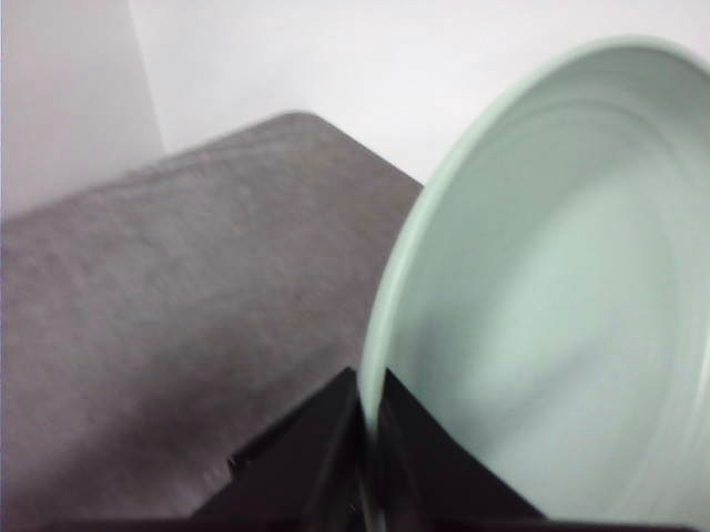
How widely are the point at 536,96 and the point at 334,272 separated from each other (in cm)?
50.8

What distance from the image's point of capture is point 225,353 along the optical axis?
0.541 m

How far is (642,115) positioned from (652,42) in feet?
0.090

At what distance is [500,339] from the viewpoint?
161 mm

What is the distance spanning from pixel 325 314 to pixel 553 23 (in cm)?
40.3

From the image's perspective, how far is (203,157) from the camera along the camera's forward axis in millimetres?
772

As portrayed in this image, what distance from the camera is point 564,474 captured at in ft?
0.607

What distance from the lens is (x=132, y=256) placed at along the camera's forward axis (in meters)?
0.625

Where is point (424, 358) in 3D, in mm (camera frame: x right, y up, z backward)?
(17, -26, -138)

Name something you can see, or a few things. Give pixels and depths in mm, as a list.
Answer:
- pale green plate (554,309): 169 mm

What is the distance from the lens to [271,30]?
78.7cm

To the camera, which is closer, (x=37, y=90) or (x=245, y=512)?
(x=245, y=512)

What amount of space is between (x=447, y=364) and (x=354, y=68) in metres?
0.670

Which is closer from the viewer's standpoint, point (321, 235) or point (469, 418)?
point (469, 418)

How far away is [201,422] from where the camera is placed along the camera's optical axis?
1.596 ft

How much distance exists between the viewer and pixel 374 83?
28.63 inches

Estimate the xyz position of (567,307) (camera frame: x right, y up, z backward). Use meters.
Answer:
(0.069, -0.015, -0.171)

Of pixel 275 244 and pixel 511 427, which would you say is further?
pixel 275 244
